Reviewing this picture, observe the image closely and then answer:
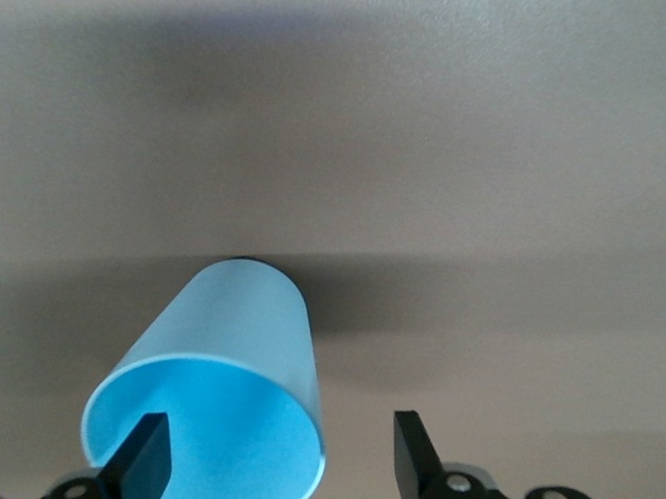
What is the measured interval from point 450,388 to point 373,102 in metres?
0.145

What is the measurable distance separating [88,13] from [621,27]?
0.190 meters

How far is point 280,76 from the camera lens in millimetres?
181

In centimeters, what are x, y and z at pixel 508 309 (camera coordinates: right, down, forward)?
(8.0, 2.7, 22.5)

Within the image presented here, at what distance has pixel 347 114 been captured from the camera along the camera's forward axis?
187 millimetres

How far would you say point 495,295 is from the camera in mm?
222

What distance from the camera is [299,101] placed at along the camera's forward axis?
18.5cm

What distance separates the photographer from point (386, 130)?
0.190 m

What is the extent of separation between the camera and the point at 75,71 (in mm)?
180

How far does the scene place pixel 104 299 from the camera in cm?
22.4

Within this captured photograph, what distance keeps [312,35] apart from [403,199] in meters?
0.073

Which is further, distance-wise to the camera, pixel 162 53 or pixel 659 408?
pixel 659 408

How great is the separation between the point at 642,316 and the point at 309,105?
0.583 feet

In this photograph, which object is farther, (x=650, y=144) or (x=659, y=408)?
(x=659, y=408)

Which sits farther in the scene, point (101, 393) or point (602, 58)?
point (602, 58)

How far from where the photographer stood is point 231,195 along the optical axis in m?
0.202

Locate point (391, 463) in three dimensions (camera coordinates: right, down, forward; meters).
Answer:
(0.032, 0.118, 0.269)
